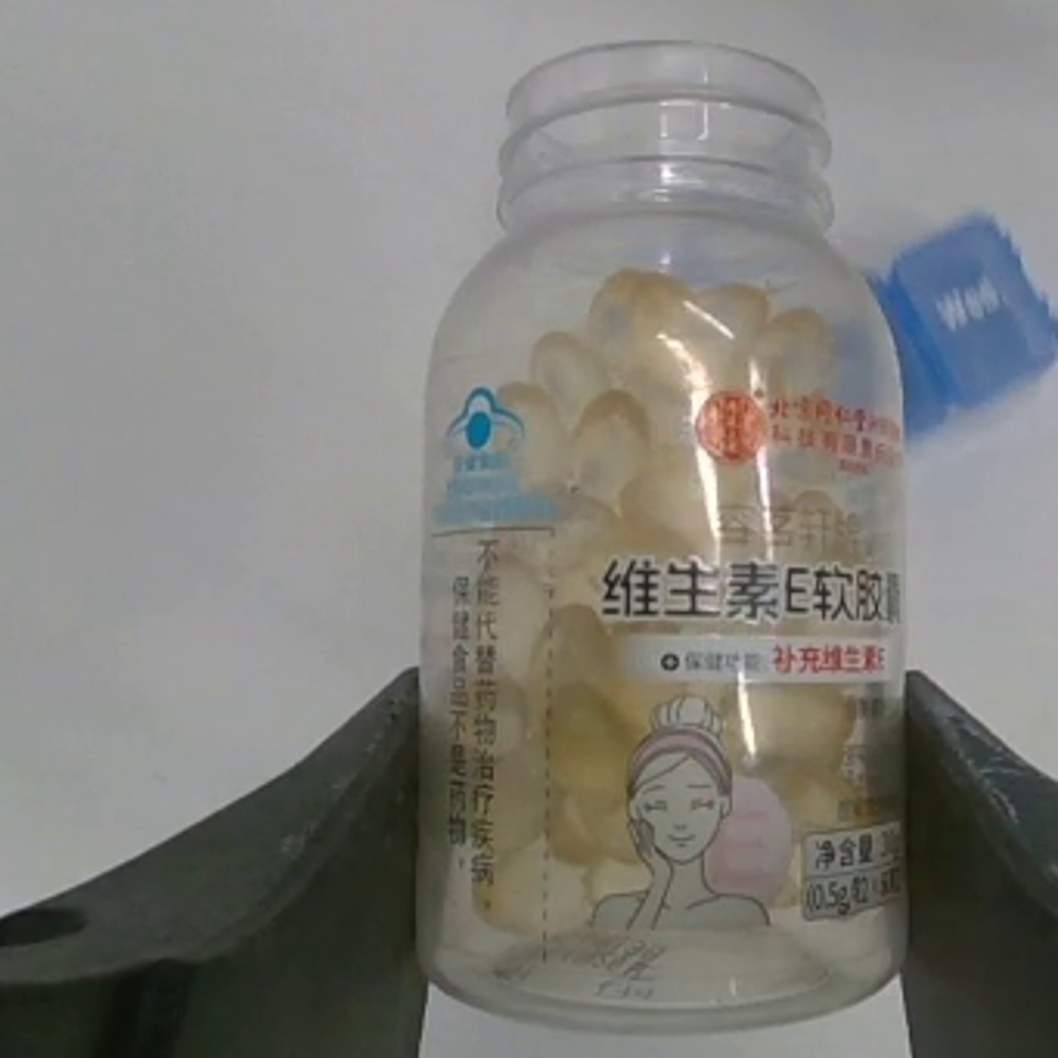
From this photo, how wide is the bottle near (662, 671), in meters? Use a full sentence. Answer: Width-wise, the bottle near (662, 671) comes in at 0.05 m.
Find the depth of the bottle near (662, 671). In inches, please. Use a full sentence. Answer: Seen from the camera, the bottle near (662, 671) lies at a depth of 4 in.
